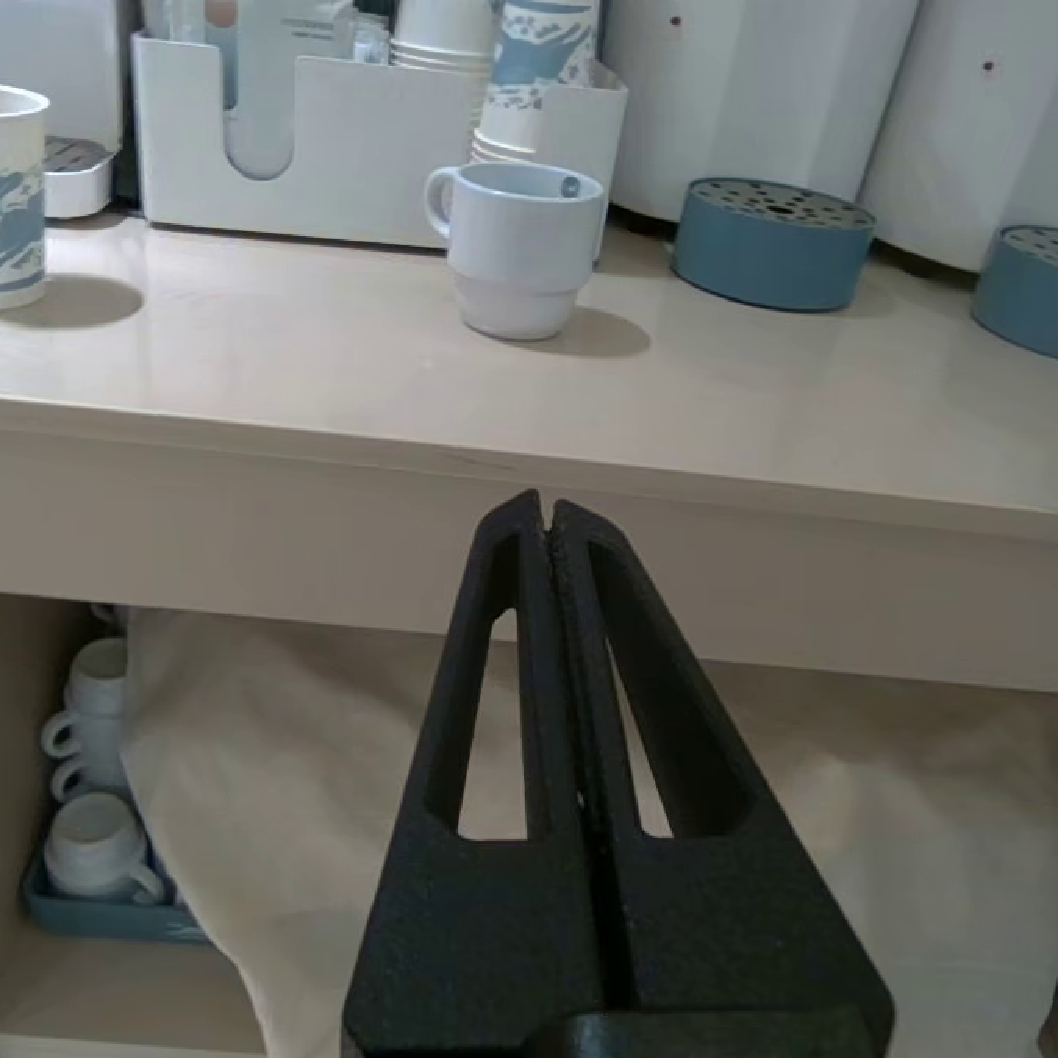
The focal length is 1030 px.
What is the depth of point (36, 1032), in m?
0.703
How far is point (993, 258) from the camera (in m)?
0.635
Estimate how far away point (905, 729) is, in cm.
72.9
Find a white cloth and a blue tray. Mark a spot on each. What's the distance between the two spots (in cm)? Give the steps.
White cloth: pixel (913, 768), depth ≈ 71.3 cm
Blue tray: pixel (64, 916), depth ≈ 75.3 cm
Difference in the image plane ≈ 62.1 cm
Depth difference = 75.3 - 71.3 = 4.0 cm
Straight-line distance = √(difference in the image plane² + depth difference²) = √(62.1² + 4.0²) = 62.2 cm
